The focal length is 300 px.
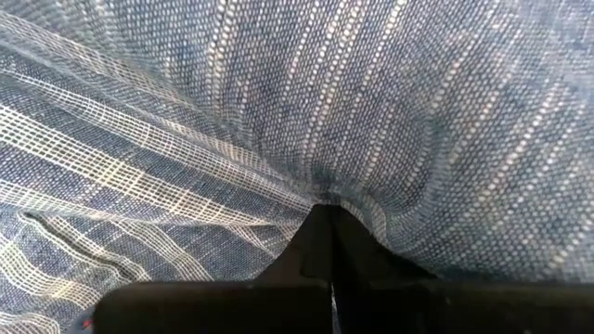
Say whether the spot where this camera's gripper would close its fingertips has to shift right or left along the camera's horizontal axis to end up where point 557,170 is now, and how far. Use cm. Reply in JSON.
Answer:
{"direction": "right", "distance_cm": 3.7}

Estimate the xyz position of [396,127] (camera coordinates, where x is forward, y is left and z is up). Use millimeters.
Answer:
(68, -22, 9)

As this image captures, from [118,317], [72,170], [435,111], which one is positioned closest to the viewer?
[118,317]

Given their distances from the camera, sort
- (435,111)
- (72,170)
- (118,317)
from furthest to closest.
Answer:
1. (72,170)
2. (435,111)
3. (118,317)

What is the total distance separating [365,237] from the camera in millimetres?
78

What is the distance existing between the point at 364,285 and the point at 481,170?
0.033 metres

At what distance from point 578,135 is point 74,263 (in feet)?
0.503

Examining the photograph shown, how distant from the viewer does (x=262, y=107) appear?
7.2 cm

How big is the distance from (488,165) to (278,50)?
49 mm

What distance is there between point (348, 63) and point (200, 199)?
7.2 cm

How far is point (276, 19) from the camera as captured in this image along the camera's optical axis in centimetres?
6.3

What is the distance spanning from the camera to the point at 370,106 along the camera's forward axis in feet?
0.225

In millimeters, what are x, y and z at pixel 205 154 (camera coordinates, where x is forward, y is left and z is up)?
(107, 33, 5)

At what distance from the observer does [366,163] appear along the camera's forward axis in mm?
75

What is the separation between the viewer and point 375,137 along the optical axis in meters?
0.071

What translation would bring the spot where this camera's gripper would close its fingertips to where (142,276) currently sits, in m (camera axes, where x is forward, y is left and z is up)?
(0.012, 0.073, -0.025)

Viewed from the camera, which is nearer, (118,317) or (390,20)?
(118,317)

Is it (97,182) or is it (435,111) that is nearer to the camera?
(435,111)

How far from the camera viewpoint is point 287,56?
2.59 inches

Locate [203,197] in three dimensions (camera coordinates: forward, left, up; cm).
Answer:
(11.0, 3.4, -1.0)

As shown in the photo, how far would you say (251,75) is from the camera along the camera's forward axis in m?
0.068

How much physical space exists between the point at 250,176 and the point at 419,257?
6.3 cm

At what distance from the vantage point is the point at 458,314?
1.40 inches

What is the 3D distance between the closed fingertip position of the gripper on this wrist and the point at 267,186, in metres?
0.025

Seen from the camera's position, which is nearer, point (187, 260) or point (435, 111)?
point (435, 111)
